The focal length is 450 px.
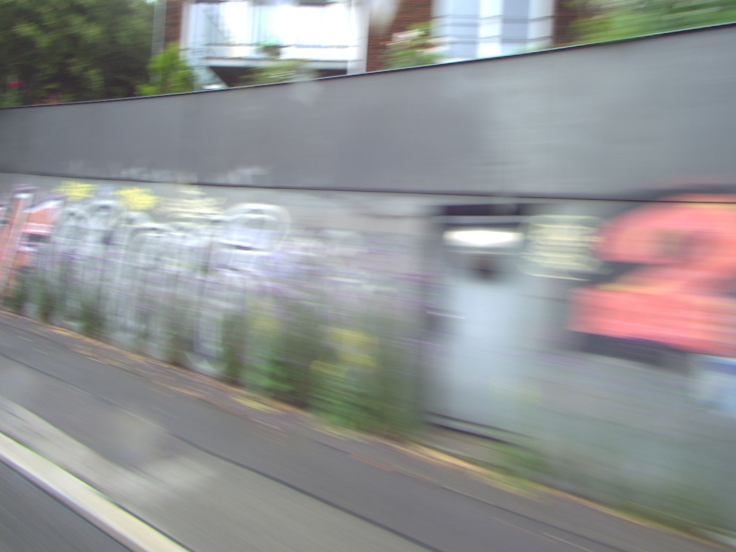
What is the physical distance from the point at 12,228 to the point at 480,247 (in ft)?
28.9

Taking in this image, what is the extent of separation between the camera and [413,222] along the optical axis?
14.3 feet

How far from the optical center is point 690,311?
2996 millimetres

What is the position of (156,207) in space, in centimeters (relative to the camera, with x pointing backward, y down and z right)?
(-669, -94, -300)

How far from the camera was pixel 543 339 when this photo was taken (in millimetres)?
3462

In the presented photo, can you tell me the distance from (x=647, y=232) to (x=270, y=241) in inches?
150

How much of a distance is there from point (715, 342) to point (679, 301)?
1.08ft

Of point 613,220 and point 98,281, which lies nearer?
point 613,220

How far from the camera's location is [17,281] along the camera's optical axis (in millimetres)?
8185

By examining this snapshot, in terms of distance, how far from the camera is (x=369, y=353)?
4.34 metres

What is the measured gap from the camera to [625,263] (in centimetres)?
329

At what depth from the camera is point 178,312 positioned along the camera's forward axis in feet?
19.5

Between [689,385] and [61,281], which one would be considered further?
[61,281]

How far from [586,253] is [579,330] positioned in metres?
0.57

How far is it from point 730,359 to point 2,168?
11.7 meters

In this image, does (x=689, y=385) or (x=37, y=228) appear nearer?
(x=689, y=385)

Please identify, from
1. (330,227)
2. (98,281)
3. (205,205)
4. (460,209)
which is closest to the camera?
(460,209)

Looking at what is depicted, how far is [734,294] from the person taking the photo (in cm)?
287

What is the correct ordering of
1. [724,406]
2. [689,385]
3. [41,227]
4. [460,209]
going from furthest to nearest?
1. [41,227]
2. [460,209]
3. [689,385]
4. [724,406]

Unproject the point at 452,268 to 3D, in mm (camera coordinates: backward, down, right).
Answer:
(-4404, -72, 834)

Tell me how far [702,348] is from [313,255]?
3.60 meters

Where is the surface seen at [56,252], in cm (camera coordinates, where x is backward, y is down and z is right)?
(-769, -36, -504)

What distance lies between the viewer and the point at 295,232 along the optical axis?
521 centimetres
